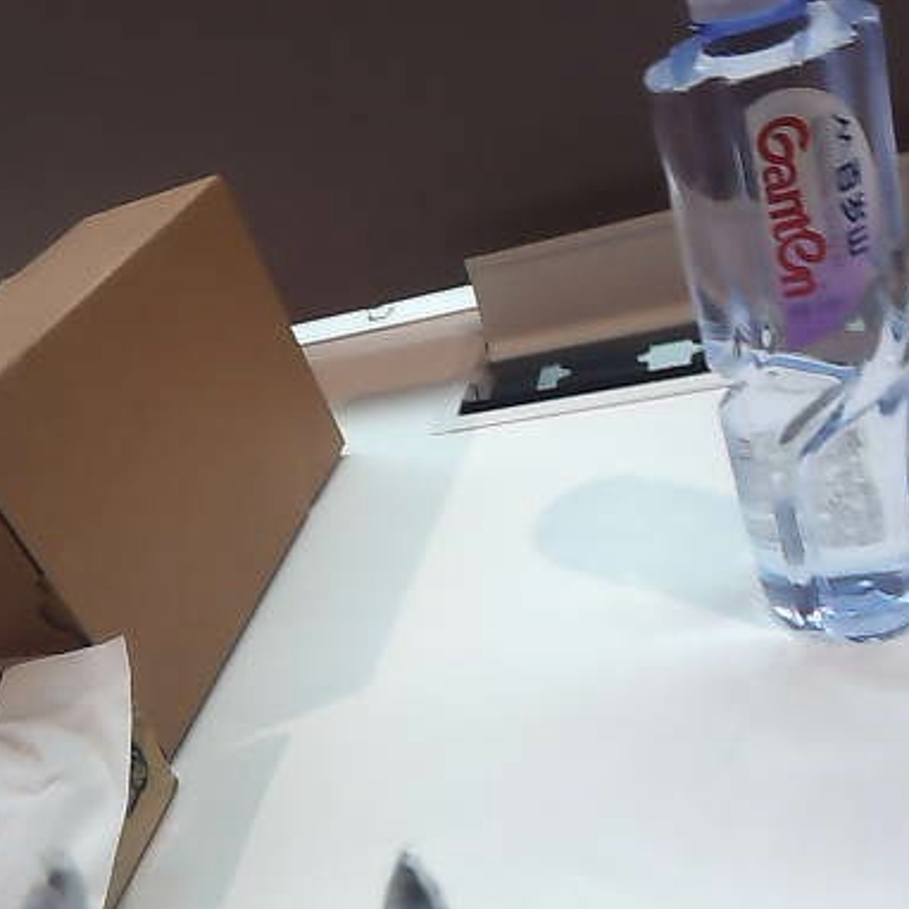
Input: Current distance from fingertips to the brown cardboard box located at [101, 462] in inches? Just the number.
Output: 14.0
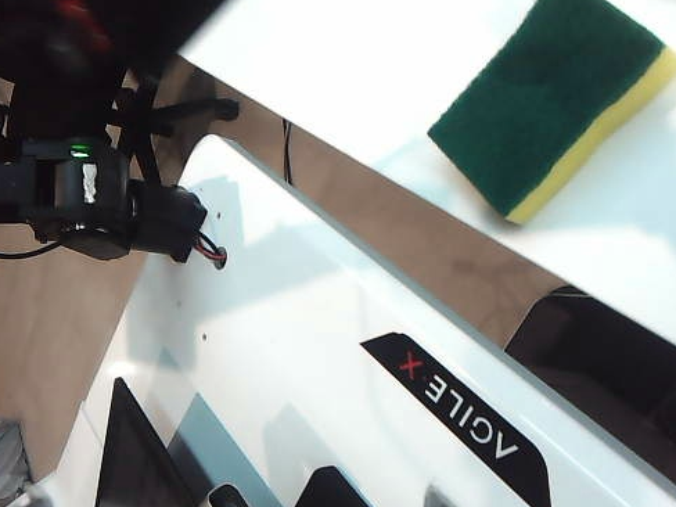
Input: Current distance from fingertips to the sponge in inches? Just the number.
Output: 10.8
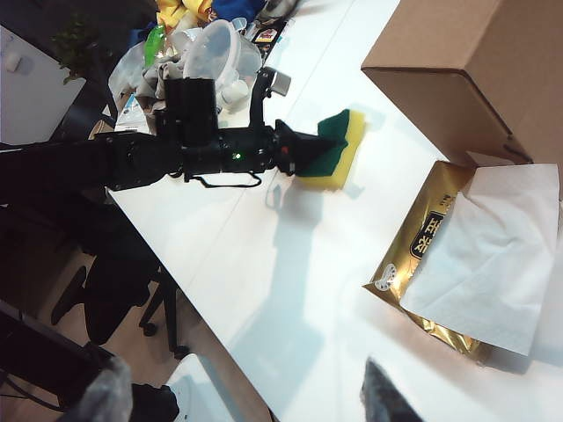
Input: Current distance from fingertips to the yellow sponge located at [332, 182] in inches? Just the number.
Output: 17.3
